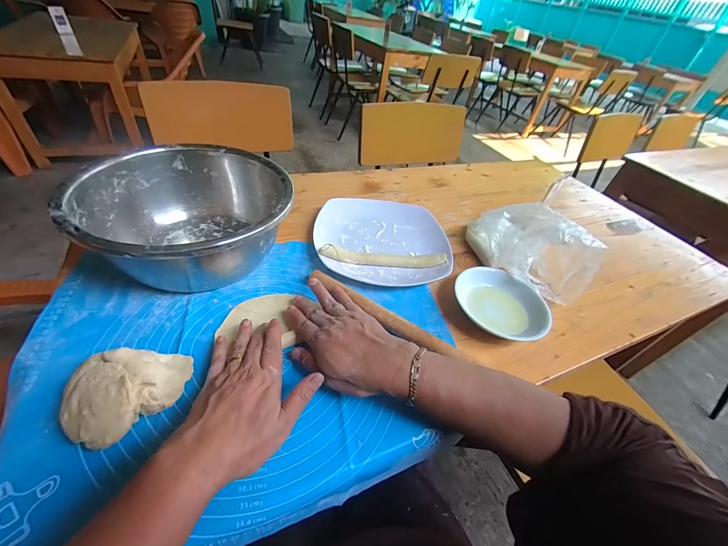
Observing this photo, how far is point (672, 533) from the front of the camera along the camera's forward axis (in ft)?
0.650

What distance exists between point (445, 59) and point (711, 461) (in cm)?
222.1

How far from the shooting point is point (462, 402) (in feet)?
0.951

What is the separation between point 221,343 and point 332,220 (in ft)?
0.959

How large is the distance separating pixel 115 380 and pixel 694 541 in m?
0.446

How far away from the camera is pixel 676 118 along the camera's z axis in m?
1.277

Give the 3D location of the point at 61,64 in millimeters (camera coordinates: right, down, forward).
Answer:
(-1473, -1015, 1493)

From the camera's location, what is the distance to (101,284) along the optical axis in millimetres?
401

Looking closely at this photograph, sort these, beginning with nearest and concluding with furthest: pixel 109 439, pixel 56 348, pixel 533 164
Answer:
pixel 109 439
pixel 56 348
pixel 533 164

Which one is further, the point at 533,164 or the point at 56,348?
the point at 533,164

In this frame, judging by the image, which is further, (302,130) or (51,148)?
(302,130)

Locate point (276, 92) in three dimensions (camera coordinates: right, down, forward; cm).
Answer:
(-26.8, -55.6, 94.7)

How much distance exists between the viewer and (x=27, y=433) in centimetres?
27.6

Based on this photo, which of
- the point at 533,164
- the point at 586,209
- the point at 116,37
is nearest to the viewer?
the point at 586,209

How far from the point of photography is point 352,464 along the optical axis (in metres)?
0.298

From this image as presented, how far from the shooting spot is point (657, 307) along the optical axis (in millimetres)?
530

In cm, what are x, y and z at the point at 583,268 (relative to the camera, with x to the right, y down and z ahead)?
(34.9, -0.8, 48.8)

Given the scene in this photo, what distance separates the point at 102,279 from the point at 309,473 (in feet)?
1.190

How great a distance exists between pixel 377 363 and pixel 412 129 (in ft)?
3.118

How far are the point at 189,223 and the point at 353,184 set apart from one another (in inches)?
13.40

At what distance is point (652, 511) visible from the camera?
0.210 metres

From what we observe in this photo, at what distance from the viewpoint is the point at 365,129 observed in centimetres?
97.5

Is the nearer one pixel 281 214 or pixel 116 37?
pixel 281 214
